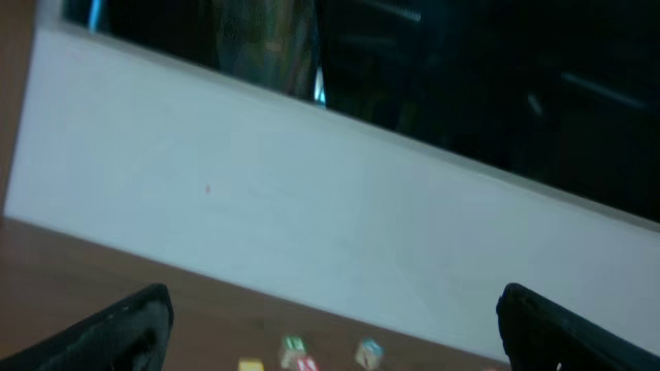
Is the blue-faced cube at pixel (292, 350) within a radius of 800 mm around the gripper fingertips? Reply YES or NO.
YES
